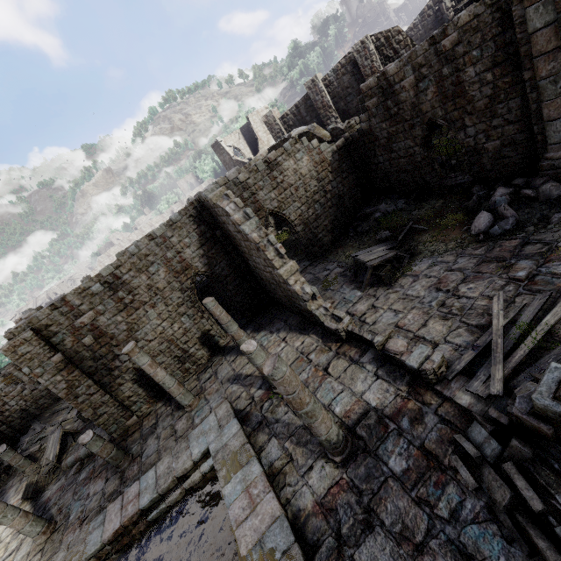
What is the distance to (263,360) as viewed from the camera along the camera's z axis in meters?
9.54

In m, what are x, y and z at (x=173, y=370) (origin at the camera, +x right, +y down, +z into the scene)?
(-5.61, 4.73, 14.77)

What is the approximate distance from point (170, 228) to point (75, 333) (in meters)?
6.36

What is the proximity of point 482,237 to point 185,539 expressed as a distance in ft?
45.2

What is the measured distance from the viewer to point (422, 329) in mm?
8828

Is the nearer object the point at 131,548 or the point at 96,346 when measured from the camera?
the point at 131,548

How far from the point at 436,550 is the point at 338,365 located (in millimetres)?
5100

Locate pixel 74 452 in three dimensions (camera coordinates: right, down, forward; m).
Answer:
(-11.15, 9.34, 15.21)

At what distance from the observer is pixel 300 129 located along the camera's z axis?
66.9 ft

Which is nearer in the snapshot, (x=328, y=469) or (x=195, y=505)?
(x=328, y=469)

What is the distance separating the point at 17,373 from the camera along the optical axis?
26.9 m

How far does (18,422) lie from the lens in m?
20.2

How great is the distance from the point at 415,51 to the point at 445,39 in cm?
119

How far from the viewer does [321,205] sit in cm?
1705

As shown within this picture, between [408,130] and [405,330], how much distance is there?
1011cm

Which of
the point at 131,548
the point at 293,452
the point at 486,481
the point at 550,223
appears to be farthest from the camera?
the point at 550,223

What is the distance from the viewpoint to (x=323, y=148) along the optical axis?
16453mm

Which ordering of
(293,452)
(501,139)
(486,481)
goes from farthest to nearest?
(501,139) → (293,452) → (486,481)

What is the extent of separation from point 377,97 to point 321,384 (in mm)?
13552

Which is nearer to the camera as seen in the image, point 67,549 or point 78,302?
point 67,549

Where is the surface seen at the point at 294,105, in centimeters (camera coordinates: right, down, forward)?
(127, -1541, 2472)

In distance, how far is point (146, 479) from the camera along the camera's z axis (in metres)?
9.88

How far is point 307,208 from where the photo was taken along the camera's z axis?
54.7ft
